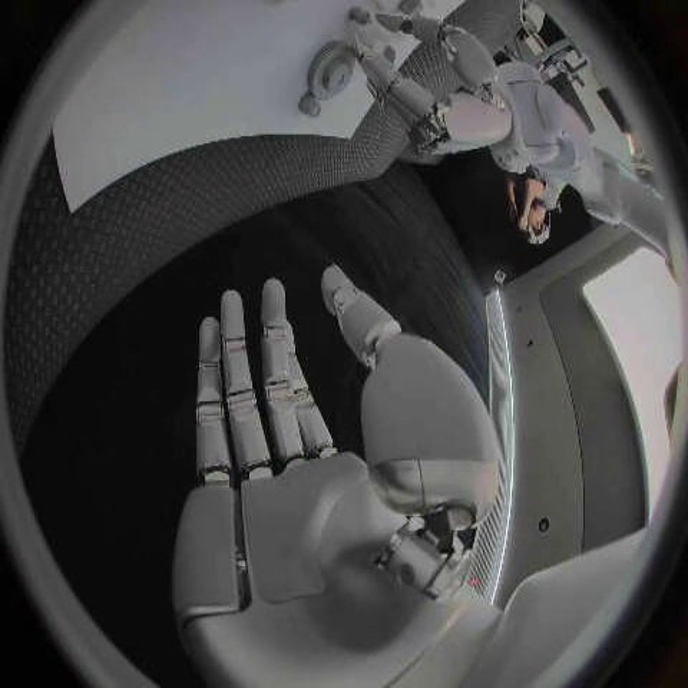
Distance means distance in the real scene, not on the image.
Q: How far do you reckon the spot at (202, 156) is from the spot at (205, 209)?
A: ~0.064 meters
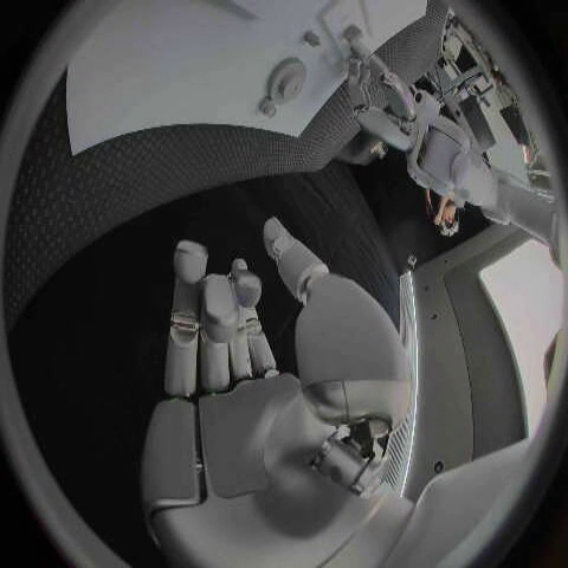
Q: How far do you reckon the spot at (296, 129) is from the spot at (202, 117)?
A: ~0.228 meters
